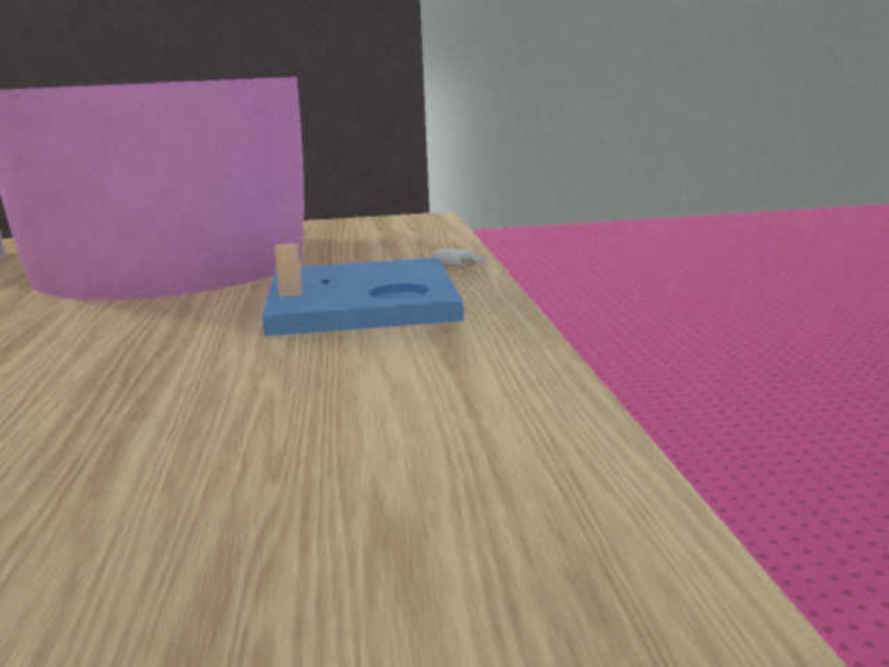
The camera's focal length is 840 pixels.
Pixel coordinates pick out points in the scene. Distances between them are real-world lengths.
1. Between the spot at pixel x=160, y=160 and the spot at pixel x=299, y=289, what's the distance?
12 cm
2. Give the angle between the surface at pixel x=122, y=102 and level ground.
90°
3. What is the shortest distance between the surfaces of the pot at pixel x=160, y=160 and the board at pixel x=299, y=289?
2 cm
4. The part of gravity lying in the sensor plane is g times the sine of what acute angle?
72°
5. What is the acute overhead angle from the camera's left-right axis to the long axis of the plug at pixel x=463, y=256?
39°
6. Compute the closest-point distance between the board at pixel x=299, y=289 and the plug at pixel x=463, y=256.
2 cm
